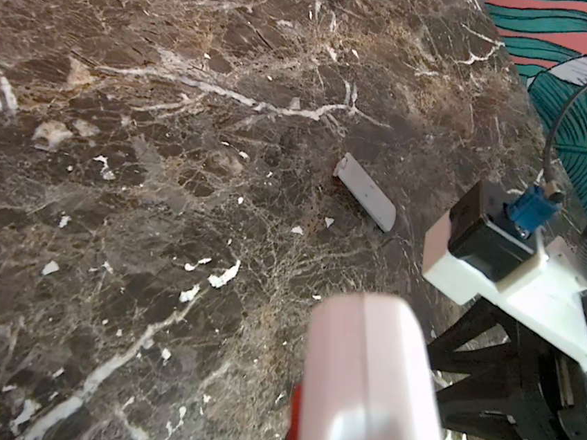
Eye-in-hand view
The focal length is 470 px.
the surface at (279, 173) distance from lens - 30 centimetres
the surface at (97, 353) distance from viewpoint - 21 centimetres
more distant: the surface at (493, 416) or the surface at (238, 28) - the surface at (238, 28)
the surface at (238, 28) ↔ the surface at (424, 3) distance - 29 centimetres
